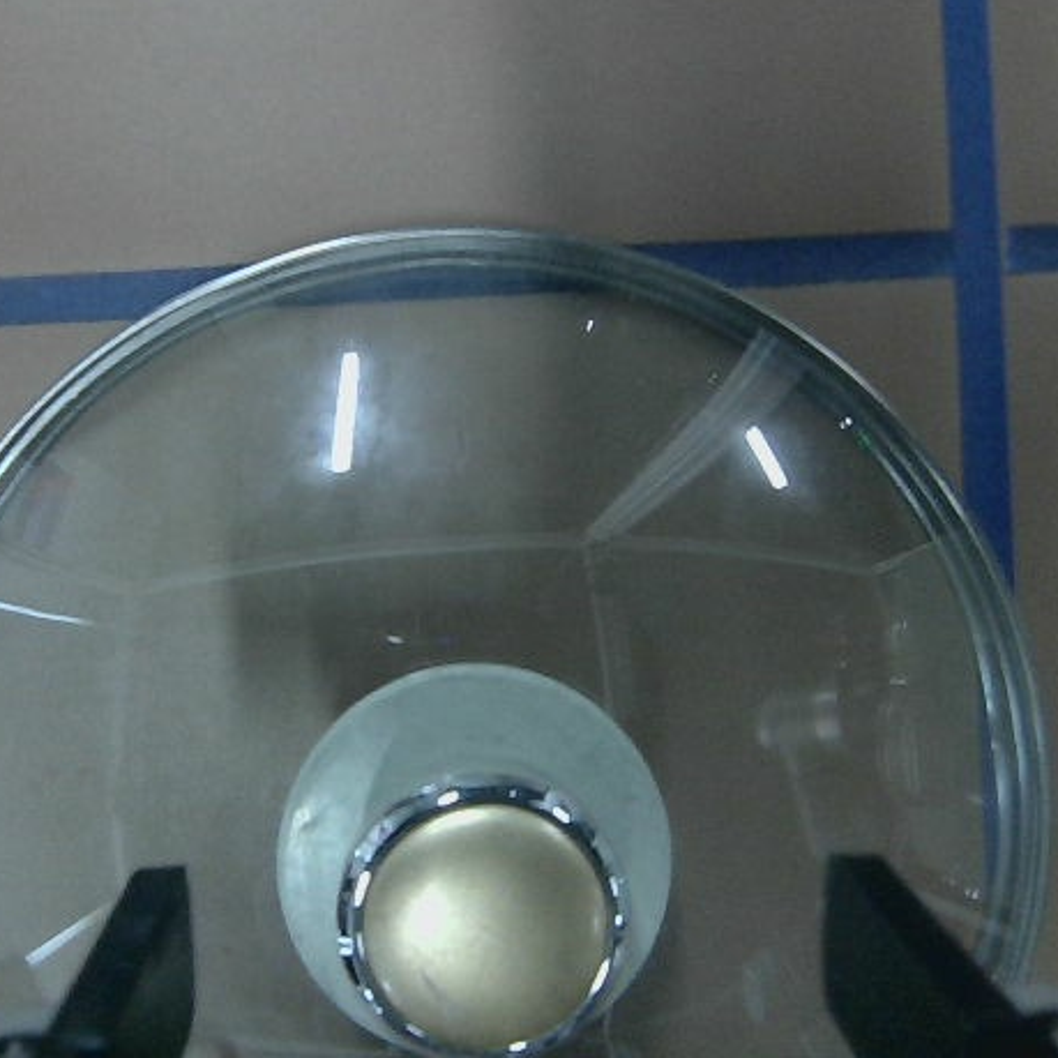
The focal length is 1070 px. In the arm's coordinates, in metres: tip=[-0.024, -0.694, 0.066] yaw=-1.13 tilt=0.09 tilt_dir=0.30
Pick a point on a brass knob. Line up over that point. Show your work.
Brass knob: pixel (480, 930)
Going straight down, the gripper lands at: (499, 891)
Error right in the image ≈ -0.003 m
Error up in the image ≈ -0.006 m
Image right, in the arm's axes = (cos(yaw), sin(yaw)) = (cos(-1.13), sin(-1.13)) = (0.427, -0.904)
Image up, in the arm's axes = (-sin(yaw), cos(yaw)) = (0.904, 0.427)
Move = error right × image right + error up × image up = -0.003 × (0.427, -0.904) + (-0.006) × (0.904, 0.427) = (-0.007, 0.000) m
Target = tip + move = (-0.024, -0.694) + (-0.007, 0.000) = (-0.031, -0.694) m
Distance to move = √((-0.007)² + 0.000²) = 0.007 m
Lined up before the move (within 0.02 m)? 0.007 < 0.02, so yes
